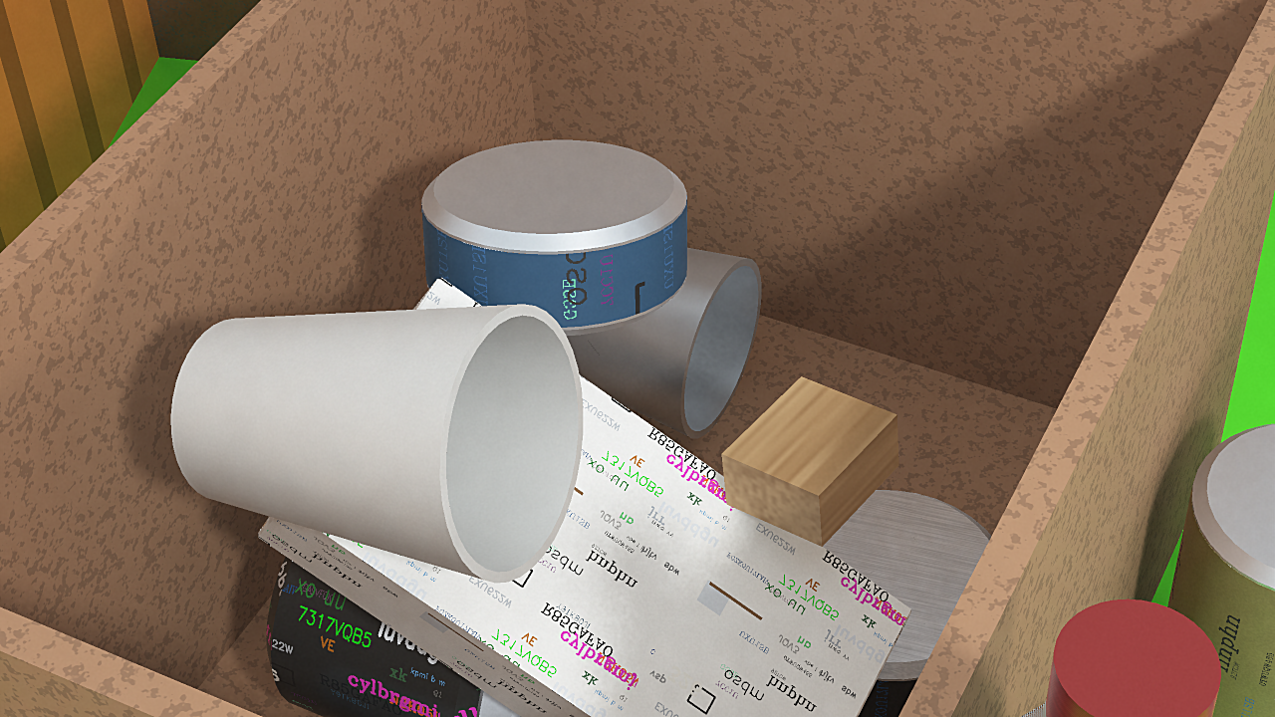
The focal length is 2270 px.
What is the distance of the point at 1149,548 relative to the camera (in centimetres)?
76.5

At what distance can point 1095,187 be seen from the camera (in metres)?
0.80

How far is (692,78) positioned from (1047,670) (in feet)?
1.02

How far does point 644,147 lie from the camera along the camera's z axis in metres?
0.90

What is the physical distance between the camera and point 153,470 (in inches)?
28.76

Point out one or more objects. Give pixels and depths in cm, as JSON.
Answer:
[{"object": "block", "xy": [811, 460], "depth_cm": 68.8}]

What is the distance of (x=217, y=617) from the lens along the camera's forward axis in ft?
2.62

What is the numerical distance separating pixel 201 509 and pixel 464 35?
0.20 m

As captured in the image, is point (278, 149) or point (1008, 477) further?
point (1008, 477)

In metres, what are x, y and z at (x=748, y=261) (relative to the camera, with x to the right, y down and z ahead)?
(0.042, -0.037, 0.859)

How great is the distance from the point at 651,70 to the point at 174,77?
295mm

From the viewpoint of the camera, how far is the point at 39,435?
0.67 metres

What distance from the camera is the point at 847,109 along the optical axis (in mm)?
833

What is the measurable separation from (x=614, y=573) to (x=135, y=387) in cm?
16.0

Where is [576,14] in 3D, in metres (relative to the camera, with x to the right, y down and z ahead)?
(-0.023, -0.131, 0.865)

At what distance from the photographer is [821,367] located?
90.5cm

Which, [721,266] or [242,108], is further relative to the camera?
[721,266]

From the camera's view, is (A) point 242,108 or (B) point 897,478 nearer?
(A) point 242,108
